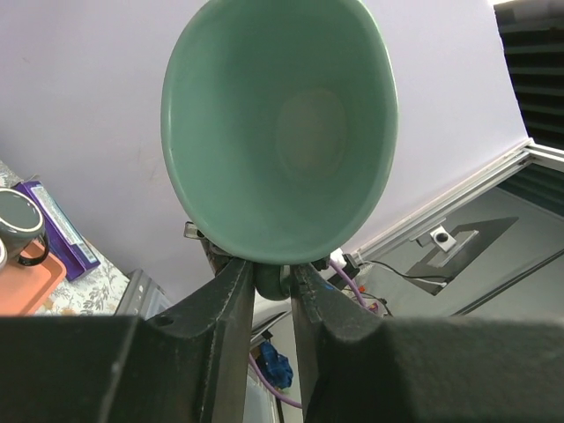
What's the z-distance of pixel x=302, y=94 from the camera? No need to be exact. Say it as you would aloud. sixteen centimetres
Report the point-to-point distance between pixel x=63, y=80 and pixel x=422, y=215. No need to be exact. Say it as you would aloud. eighty-one centimetres
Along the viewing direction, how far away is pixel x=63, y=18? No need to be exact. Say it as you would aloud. sixty centimetres
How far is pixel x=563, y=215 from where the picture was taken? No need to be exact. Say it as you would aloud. two hundred eighty-two centimetres
